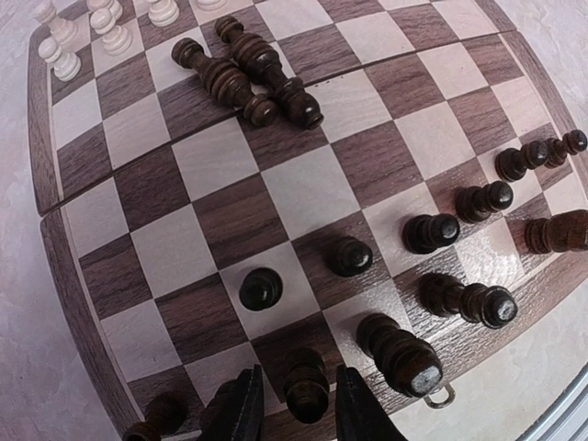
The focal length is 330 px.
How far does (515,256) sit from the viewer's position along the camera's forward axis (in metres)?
0.124

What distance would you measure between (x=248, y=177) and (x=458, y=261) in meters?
0.094

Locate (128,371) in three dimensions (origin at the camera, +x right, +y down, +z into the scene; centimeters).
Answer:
(-7.3, 6.6, 11.9)

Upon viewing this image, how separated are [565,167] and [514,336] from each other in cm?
9.3

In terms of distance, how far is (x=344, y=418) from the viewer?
7.9cm

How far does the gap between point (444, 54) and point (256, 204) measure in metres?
0.119

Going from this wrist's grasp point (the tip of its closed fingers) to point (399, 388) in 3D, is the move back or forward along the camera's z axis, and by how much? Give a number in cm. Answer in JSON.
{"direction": "back", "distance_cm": 2.3}

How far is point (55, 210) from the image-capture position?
129 millimetres

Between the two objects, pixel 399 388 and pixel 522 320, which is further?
pixel 522 320

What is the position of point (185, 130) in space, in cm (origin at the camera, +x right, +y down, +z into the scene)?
(-4.8, -3.9, 13.2)

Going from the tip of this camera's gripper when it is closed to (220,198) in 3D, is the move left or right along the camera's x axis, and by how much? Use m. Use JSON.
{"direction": "left", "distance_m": 0.031}

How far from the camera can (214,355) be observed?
0.120m

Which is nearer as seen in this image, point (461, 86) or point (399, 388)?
point (399, 388)

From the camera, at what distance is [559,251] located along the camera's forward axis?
106 mm

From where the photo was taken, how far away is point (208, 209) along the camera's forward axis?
0.417ft

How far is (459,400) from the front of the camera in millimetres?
139

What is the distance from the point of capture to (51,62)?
12.1 centimetres

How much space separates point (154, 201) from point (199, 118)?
0.041m

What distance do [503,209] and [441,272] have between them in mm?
37

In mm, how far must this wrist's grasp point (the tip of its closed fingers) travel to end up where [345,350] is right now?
32

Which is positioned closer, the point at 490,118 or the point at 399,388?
the point at 399,388

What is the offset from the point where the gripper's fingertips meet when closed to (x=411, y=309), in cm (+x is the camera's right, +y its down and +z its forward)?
(4.6, -1.5, 2.8)

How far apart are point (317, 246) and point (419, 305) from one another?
0.048 m

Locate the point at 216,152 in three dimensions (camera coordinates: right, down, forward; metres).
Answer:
(-0.033, -0.029, 0.130)

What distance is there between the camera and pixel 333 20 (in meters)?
0.139
